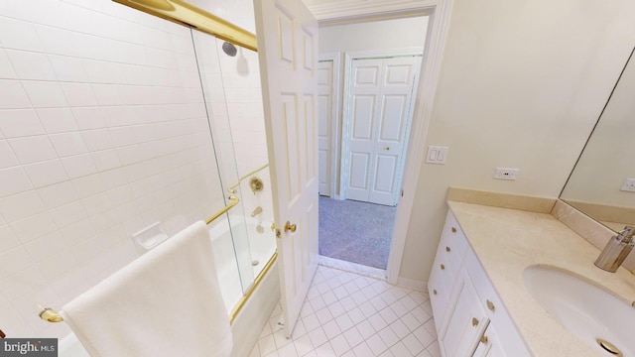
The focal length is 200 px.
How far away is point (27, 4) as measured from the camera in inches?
34.9

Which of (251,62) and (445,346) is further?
(251,62)

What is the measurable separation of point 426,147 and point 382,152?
1.45 m

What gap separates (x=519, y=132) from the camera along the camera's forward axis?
3.73 ft

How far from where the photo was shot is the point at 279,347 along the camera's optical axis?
4.16 ft

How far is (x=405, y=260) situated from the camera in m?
1.63

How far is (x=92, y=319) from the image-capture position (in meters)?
0.54

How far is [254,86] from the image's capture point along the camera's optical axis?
1.59 metres

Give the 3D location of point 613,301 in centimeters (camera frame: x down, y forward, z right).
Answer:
(44, 70, 104)

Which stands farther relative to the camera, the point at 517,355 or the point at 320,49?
the point at 320,49

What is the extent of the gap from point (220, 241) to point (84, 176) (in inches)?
34.7

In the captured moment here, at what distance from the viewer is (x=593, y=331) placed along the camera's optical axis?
704 mm

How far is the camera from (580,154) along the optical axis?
1.09 meters

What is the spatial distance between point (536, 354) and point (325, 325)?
1.16 m

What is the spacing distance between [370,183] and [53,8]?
2997mm

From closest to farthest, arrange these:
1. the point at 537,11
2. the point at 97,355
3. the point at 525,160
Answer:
the point at 97,355
the point at 537,11
the point at 525,160

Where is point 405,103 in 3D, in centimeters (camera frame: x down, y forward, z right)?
(-92, 243, 108)

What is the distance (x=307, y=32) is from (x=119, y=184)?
4.78 ft

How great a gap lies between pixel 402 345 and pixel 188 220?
1.85 m

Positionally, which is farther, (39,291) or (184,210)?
(184,210)

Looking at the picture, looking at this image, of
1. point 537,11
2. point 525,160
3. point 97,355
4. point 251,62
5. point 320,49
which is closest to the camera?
point 97,355

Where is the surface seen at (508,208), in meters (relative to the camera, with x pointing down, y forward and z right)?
(0.19, 1.26, 1.21)

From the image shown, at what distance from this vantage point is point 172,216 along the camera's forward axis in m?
1.59
